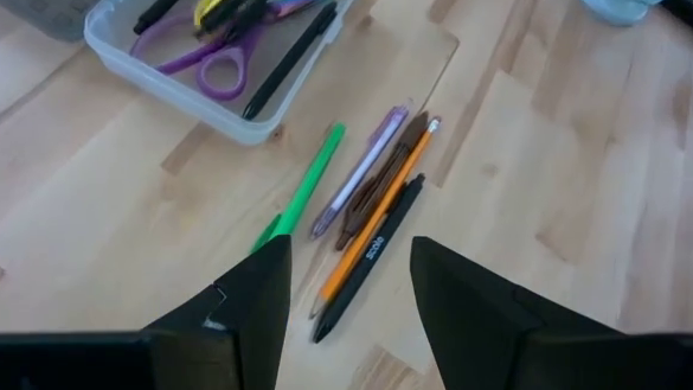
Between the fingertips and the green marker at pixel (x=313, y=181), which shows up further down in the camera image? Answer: The fingertips are further down in the camera image.
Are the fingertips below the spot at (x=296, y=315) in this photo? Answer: No.
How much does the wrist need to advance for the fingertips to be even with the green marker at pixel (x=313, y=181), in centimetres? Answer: 17.6 cm more.
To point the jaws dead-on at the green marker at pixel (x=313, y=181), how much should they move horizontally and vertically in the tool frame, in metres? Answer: Move the gripper 0.014 m to the left and 0.039 m down.
